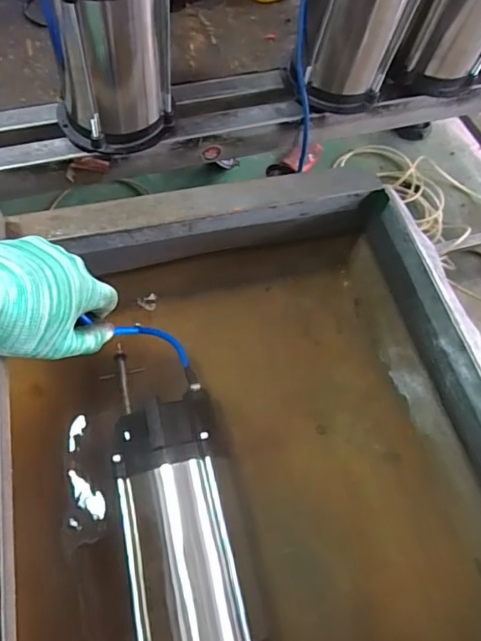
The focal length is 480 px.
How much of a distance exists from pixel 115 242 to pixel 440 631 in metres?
0.521

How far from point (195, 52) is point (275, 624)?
696mm

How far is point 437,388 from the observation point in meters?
0.579

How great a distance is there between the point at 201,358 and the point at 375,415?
0.749ft

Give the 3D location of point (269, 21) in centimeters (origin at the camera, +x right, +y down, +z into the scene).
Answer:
(4.2, -44.2, 65.9)

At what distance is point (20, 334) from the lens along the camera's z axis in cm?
38.6

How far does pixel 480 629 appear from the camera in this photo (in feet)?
1.778

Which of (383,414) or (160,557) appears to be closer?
(160,557)

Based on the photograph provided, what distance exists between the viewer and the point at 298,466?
618 millimetres

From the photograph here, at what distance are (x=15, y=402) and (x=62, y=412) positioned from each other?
0.060m

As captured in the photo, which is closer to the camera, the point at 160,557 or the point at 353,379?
the point at 160,557

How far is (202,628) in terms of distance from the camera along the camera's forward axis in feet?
1.530

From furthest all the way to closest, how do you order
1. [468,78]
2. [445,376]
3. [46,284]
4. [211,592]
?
[468,78] > [445,376] > [211,592] > [46,284]

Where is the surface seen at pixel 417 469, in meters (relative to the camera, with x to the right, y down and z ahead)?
(0.205, 0.168, 0.604)

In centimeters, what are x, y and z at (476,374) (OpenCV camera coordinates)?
(22.7, 4.8, 49.0)

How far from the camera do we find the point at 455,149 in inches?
61.57

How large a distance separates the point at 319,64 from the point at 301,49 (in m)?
0.029

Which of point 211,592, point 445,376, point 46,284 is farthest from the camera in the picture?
point 445,376

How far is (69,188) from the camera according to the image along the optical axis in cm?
57.3

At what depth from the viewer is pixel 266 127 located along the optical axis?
59.3cm

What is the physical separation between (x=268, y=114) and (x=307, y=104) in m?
0.051

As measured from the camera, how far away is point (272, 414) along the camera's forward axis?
25.08 inches
